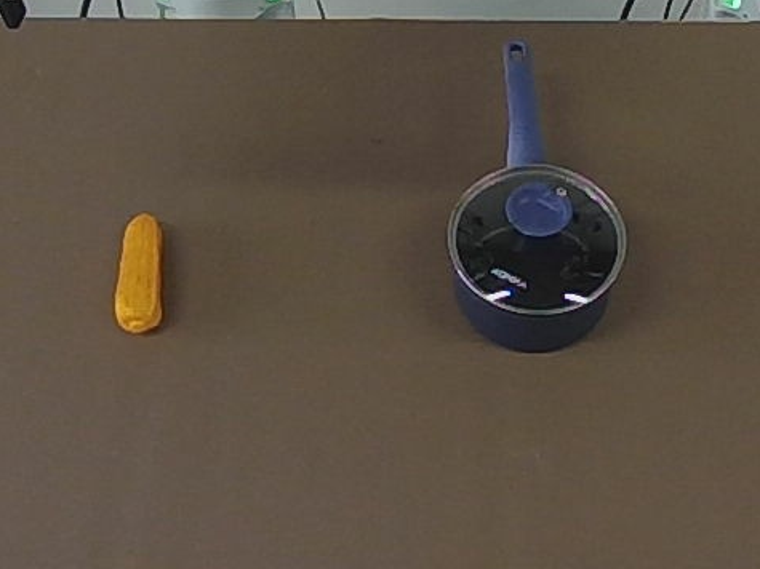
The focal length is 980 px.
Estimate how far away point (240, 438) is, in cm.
91.2
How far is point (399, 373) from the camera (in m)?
0.955
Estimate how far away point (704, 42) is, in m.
1.228
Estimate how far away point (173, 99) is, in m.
1.163
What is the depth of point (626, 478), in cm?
89.6
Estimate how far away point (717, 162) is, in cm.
111.6
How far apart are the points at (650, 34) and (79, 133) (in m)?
0.698
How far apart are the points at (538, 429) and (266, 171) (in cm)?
42.4
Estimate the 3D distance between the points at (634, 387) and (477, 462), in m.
0.169
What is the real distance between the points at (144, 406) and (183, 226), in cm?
20.8
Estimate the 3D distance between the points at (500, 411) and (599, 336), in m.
0.127
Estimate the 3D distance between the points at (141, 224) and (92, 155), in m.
0.150
